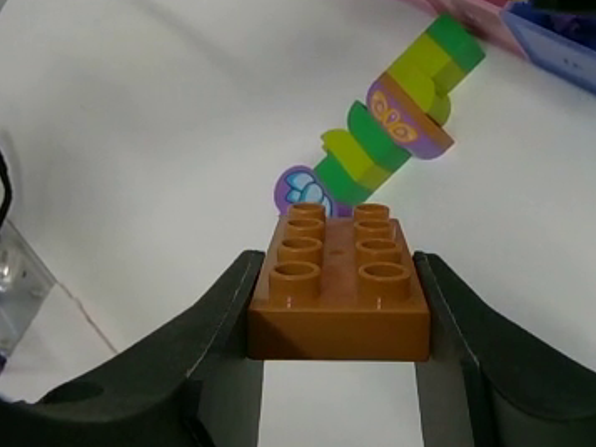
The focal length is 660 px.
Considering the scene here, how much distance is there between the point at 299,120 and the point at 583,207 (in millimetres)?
230

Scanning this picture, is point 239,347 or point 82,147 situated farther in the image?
point 82,147

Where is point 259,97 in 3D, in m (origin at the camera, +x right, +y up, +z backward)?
(-0.032, 0.106, -0.551)

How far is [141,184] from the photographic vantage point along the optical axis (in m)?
0.608

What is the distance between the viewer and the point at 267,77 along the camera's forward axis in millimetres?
550

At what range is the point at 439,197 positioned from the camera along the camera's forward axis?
17.52 inches

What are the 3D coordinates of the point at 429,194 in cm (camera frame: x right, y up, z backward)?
(9.2, 2.0, -45.0)

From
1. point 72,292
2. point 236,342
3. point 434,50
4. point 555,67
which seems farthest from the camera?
point 72,292

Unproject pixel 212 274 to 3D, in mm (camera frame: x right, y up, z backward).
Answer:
(-68, -40, -543)

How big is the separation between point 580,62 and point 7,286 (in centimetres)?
55.8

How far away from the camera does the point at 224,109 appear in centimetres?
57.1

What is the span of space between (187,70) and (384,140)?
0.796ft

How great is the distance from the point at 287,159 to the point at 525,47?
20.5cm

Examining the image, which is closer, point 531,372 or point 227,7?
point 531,372

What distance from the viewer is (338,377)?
0.463 meters

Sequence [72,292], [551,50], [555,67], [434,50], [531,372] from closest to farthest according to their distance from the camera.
[531,372], [551,50], [555,67], [434,50], [72,292]

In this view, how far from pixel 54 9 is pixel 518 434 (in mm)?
787

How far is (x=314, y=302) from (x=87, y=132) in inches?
23.51

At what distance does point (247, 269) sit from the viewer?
13.1 cm

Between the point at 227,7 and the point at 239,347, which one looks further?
the point at 227,7

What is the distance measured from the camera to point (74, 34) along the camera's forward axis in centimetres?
71.3

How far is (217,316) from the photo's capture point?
0.104 metres

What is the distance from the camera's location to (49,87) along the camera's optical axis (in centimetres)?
71.6
